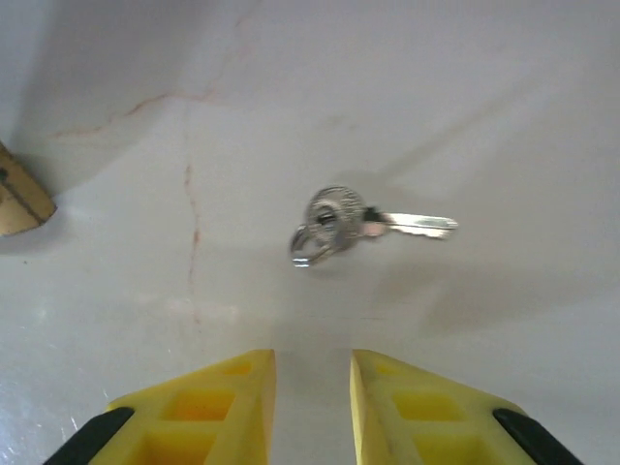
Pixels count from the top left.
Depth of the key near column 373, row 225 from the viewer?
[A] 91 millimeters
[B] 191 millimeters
A
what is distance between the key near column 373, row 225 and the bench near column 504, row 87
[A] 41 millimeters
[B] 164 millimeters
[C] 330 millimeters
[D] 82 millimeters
A
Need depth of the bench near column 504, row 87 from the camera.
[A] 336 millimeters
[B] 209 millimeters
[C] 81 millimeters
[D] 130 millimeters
C
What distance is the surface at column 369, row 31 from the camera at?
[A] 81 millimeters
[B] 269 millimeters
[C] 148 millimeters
A
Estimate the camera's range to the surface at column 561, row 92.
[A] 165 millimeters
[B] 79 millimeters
B
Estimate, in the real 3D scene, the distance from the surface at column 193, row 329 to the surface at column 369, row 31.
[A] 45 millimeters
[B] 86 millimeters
B
